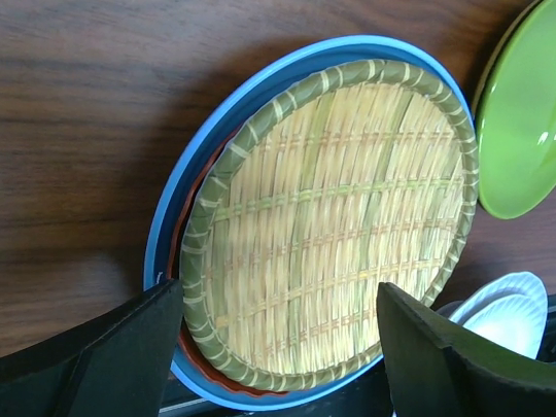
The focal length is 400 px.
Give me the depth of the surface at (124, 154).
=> 15.9 cm.
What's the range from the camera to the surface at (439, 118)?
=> 19.9 cm.
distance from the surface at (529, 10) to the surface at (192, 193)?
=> 21.6 cm.
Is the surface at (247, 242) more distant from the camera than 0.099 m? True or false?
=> True.
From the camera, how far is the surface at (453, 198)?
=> 23.0 cm.
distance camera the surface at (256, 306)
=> 19.2 cm.
